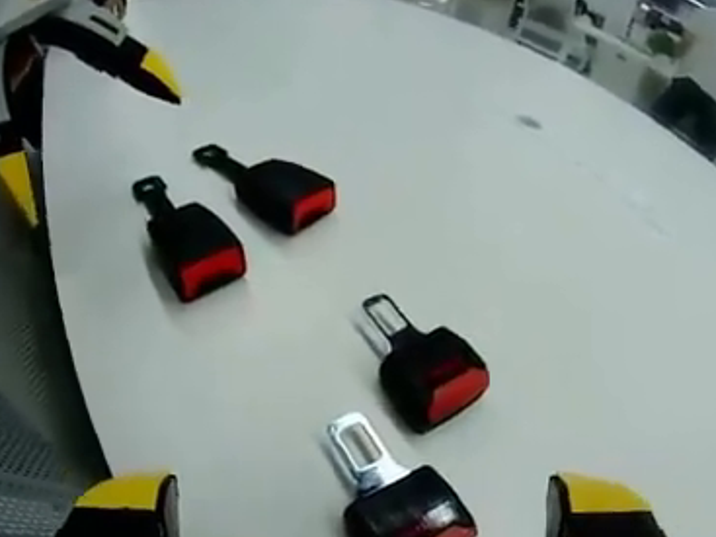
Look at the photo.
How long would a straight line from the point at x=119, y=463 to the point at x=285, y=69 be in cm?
55.7 cm.

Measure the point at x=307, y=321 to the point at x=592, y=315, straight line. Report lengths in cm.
23.6 cm.

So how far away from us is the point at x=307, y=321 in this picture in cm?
26.0 cm.

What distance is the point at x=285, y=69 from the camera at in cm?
56.1 cm.

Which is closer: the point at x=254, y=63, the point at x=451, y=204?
The point at x=451, y=204.

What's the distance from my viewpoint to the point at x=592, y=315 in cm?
31.0 cm.

